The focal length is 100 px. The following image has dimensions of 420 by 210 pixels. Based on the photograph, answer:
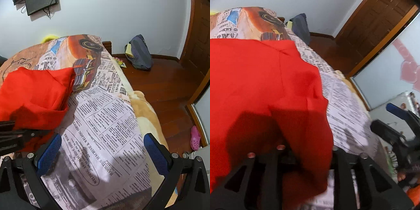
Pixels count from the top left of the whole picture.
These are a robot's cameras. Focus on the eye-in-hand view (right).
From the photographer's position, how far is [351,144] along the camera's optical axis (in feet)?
0.588

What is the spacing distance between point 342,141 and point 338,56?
1639 mm

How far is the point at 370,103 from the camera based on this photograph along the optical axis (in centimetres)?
108.4

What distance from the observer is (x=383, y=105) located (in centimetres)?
91.7

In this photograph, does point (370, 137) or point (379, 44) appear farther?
point (379, 44)

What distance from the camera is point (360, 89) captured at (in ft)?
3.726

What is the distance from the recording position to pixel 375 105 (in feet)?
3.386

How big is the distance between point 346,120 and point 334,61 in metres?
1.354

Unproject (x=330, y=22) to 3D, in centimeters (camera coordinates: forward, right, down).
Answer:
(131.6, 30.9, -147.5)

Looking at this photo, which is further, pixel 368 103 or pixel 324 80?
pixel 368 103

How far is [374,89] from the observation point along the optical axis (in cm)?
98.7

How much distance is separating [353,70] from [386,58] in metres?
0.444

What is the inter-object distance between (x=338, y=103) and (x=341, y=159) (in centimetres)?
15.9

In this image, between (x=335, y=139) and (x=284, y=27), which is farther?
(x=284, y=27)

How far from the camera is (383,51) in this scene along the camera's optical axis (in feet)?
2.395

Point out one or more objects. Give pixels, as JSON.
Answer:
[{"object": "red garment", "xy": [240, 84]}]

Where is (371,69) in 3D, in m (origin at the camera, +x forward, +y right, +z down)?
(0.925, 0.643, -0.394)

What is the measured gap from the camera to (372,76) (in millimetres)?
954
